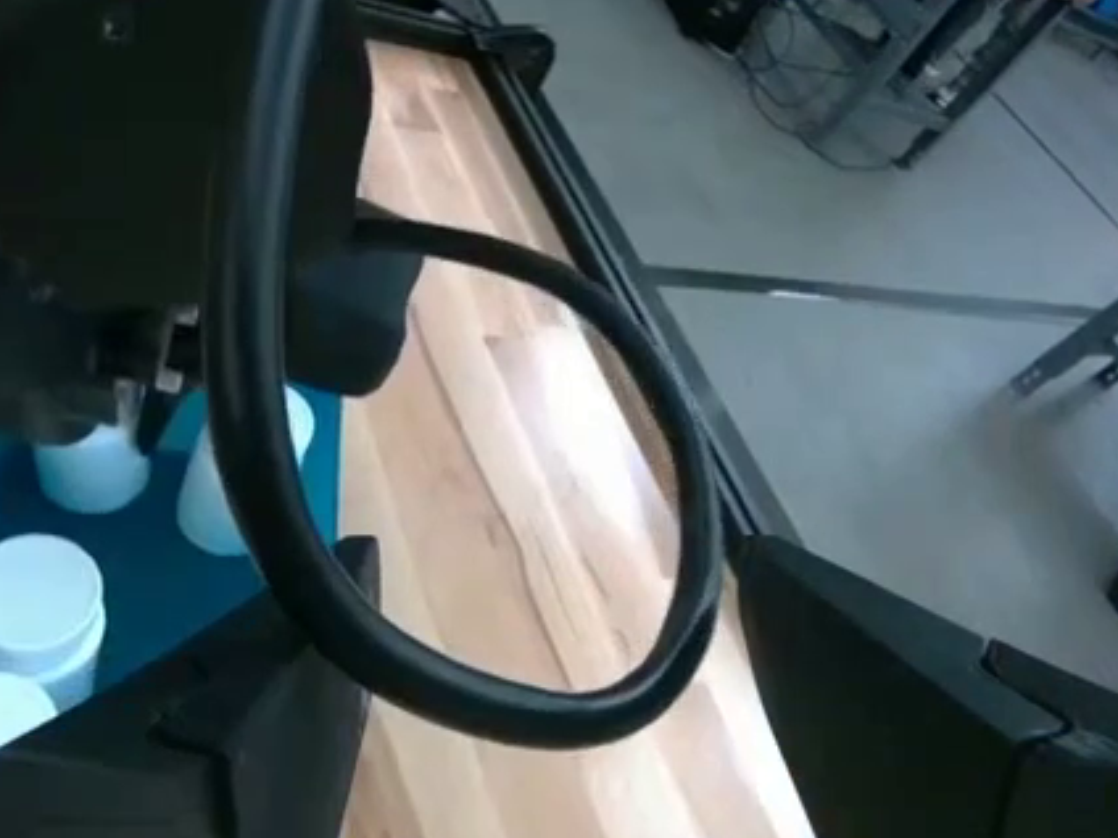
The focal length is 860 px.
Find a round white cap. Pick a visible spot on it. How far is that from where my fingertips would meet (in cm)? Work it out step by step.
Where the fingertips would meet: pixel (579, 583), depth: about 10.9 cm
Round white cap: pixel (32, 594), depth: about 23.9 cm
Ahead = object depth - fingertip depth = 23.9 - 10.9 = 13.0 cm
Right of the fingertips: about -14.0 cm
Down from the fingertips: about 2.6 cm
Total distance = sqrt(ahead^2 + right^2 + down^2) = sqrt(13.0^2 + (-14.0)^2 + 2.6^2) = 19.3 cm
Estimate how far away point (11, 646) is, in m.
0.23
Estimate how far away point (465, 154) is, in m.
0.60
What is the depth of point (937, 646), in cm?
7.2
